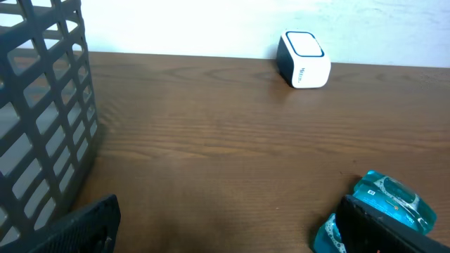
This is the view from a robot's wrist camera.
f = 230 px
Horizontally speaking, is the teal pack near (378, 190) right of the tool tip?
Yes
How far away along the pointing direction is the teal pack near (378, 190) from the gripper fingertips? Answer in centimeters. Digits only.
9.1
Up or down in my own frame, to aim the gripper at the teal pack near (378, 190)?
down
